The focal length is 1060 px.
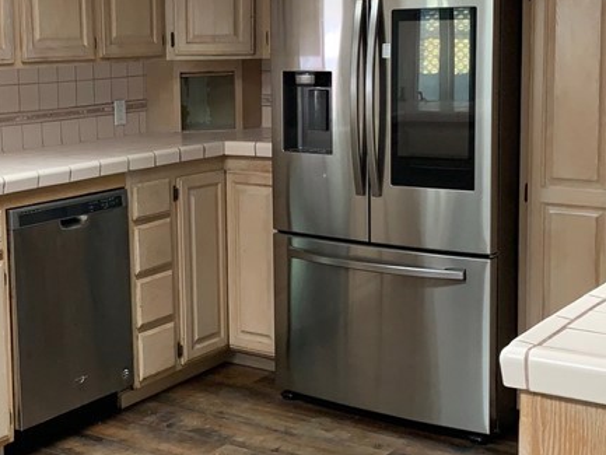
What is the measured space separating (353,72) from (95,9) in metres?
1.10

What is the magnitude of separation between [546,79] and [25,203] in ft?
5.73

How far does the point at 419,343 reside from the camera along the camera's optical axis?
11.9 ft

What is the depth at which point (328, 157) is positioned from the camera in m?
3.71

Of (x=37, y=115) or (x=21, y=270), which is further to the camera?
(x=37, y=115)

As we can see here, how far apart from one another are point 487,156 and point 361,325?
751 millimetres

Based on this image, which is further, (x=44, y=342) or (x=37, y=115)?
(x=37, y=115)

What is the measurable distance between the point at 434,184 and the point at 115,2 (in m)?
1.48

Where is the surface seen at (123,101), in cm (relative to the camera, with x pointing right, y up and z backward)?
(-78, 55, -456)

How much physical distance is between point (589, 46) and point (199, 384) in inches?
75.3

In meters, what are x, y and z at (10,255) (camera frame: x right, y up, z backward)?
(-0.92, -0.09, -3.29)

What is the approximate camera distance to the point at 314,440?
3603 millimetres

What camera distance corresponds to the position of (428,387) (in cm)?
364

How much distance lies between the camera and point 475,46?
341cm

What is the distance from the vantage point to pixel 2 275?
3263 millimetres

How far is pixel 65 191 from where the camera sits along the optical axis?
348cm

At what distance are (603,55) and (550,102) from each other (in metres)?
0.23

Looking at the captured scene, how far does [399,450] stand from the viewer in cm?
354

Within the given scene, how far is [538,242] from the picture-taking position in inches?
143

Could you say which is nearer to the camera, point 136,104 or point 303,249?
point 303,249

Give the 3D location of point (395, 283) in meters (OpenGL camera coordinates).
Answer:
(0.31, -0.19, -3.64)
